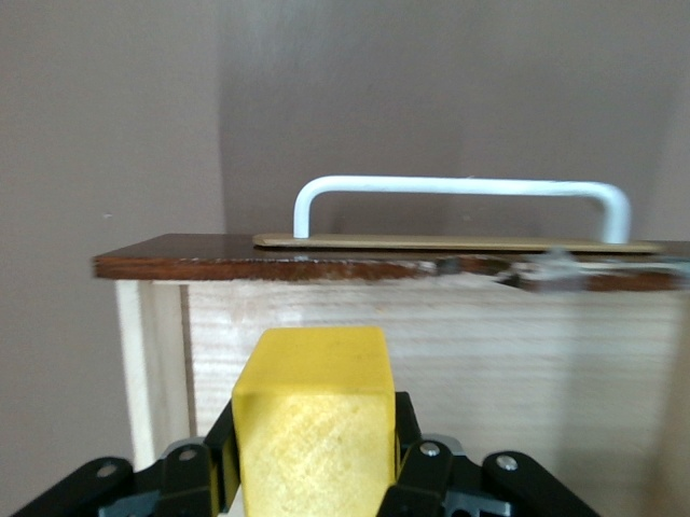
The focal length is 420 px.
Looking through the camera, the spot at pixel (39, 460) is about 0.39 metres away.
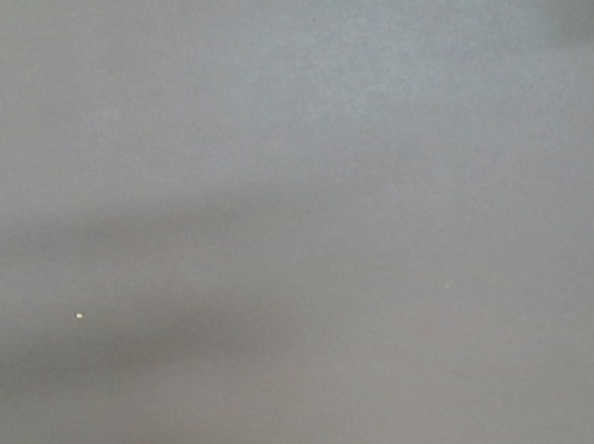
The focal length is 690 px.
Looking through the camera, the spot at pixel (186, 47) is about 0.55 metres away.
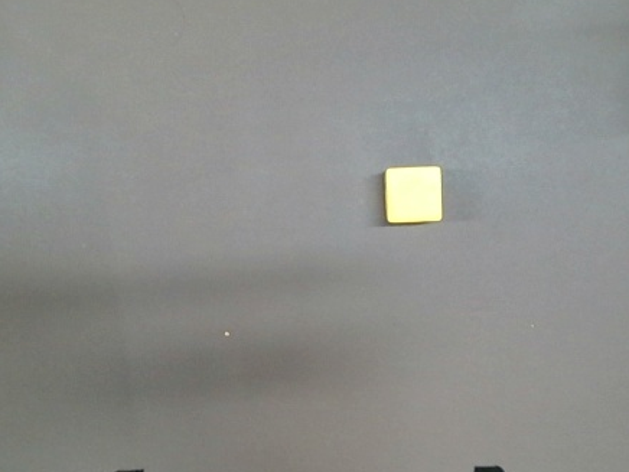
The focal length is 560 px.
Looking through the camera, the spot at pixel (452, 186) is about 0.55 metres away.
